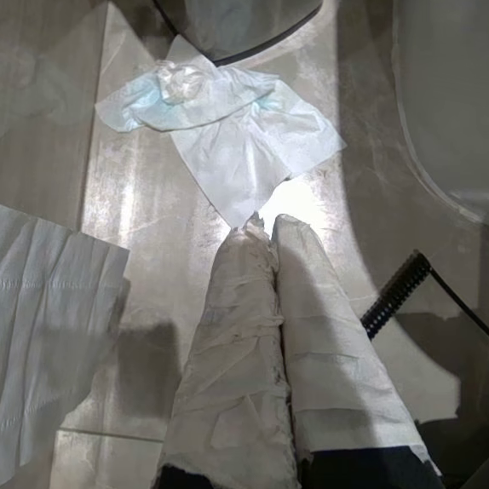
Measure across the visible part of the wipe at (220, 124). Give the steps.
Physical size ~ 13.5 cm
Opposite edges: (187, 166), (262, 73)
Apparent size = sqrt((262 - 187)**2 + (166 - 73)**2) = 119 px
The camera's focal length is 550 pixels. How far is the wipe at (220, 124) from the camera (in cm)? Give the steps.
Depth = focal length * physical size / apparent size = 550 * 13.5 / 119 = 62.4 cm
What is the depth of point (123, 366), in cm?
61.5
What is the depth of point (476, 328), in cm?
62.2
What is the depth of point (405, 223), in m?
0.631
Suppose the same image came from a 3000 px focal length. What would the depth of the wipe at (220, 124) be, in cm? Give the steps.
Depth = focal length * physical size / apparent size = 3000 * 13.5 / 119 = 340.3 cm
